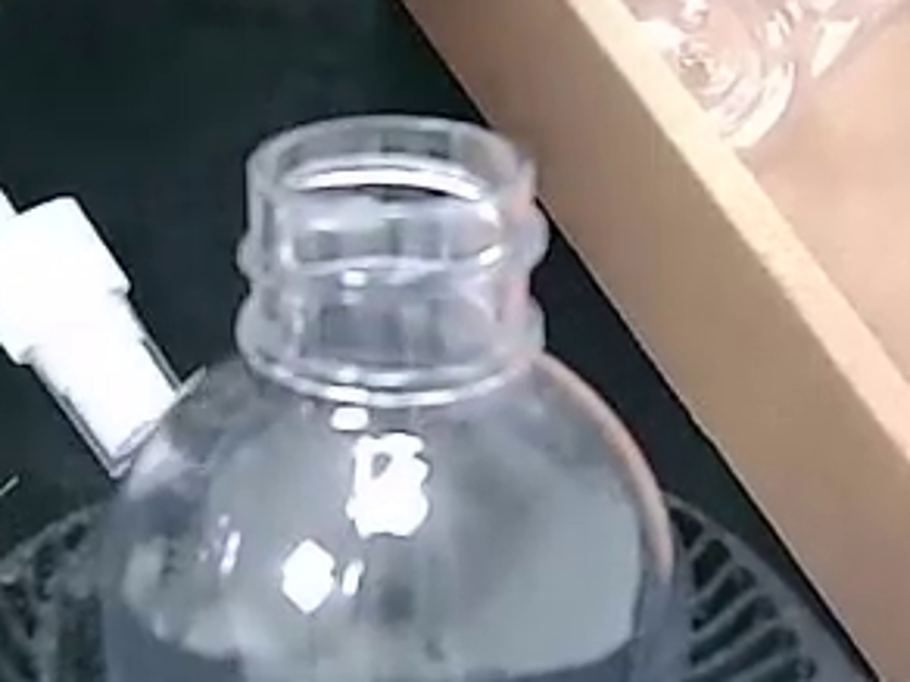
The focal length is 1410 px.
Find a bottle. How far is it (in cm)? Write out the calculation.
Position in the image: (387, 543)
Opposite edges: (107, 618), (659, 618)
Size in the image = 659 - 107 = 552 px
Physical size ≈ 5.0 cm
Depth = focal length * physical size / size in the image = 1410 * 5.0 / 552 = 12.8 cm
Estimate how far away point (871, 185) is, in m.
0.246
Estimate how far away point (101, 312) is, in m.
0.207
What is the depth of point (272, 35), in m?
0.246
